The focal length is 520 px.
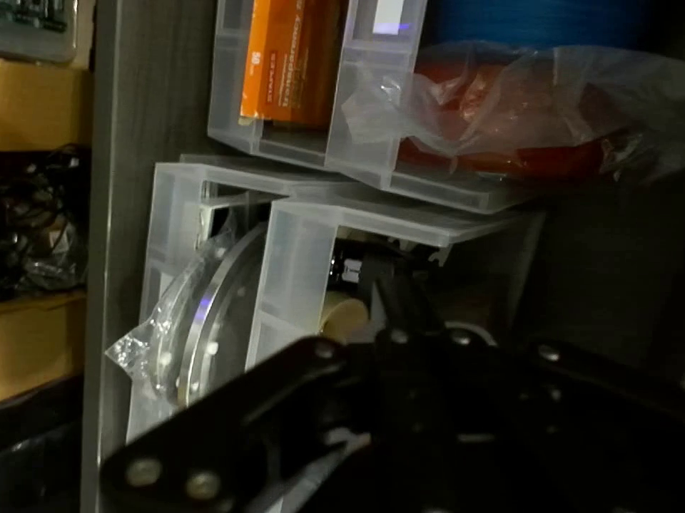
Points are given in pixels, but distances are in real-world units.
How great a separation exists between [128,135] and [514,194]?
0.28m

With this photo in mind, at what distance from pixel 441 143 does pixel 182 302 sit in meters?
0.20

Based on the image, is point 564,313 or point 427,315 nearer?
point 427,315

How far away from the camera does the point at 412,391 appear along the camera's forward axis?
0.10 metres

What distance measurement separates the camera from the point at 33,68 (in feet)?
1.72

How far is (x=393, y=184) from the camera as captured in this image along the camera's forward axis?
0.34 m

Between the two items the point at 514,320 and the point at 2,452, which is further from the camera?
the point at 2,452

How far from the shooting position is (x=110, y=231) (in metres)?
0.39

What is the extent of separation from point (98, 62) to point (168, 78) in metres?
0.05

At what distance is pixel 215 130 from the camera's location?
1.357 ft

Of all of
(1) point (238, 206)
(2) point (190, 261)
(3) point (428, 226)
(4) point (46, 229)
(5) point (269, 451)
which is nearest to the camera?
(5) point (269, 451)

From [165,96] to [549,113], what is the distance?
0.890 feet

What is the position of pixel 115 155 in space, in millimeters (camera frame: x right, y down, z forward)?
(-167, -74, 373)

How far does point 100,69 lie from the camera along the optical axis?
365 mm

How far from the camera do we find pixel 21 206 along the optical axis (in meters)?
0.60

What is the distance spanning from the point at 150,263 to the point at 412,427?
1.158 ft

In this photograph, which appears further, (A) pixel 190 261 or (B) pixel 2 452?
(B) pixel 2 452

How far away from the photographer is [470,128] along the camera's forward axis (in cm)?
32.6

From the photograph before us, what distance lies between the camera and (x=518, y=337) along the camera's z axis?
1.752 ft

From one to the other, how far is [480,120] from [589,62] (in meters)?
0.06

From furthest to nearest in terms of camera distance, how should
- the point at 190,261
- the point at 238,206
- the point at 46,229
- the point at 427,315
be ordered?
1. the point at 46,229
2. the point at 238,206
3. the point at 190,261
4. the point at 427,315

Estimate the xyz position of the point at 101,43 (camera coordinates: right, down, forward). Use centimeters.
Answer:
(-17.2, -15.3, 36.2)

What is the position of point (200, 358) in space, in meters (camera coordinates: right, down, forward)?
(-0.101, 0.073, 0.367)
